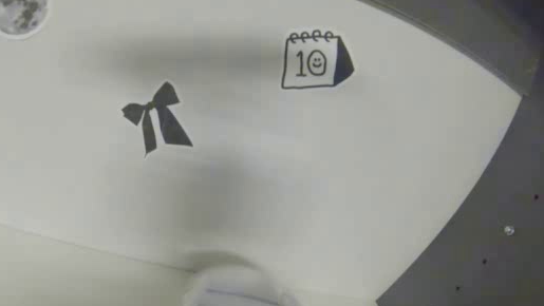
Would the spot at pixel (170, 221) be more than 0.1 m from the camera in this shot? yes
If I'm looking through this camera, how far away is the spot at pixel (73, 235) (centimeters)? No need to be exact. 22 cm
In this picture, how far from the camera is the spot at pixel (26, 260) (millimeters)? 183 mm
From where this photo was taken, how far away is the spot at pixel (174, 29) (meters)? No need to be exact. 0.17 m
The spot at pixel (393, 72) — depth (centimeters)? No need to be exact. 19 cm
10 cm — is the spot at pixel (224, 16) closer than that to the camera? no
